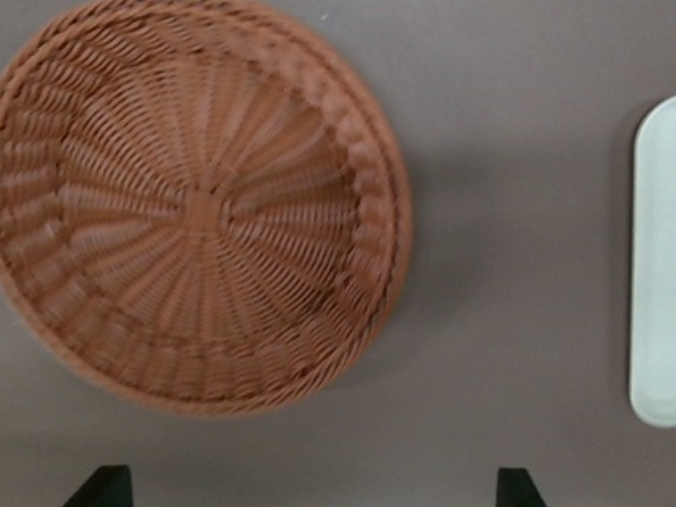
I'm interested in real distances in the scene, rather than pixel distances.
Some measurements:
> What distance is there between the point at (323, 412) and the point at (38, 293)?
23.8 centimetres
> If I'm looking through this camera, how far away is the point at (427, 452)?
52.3 centimetres
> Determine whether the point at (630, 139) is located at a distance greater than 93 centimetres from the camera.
Nope
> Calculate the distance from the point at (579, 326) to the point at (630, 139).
14.9 centimetres
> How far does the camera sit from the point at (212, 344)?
48.6 centimetres
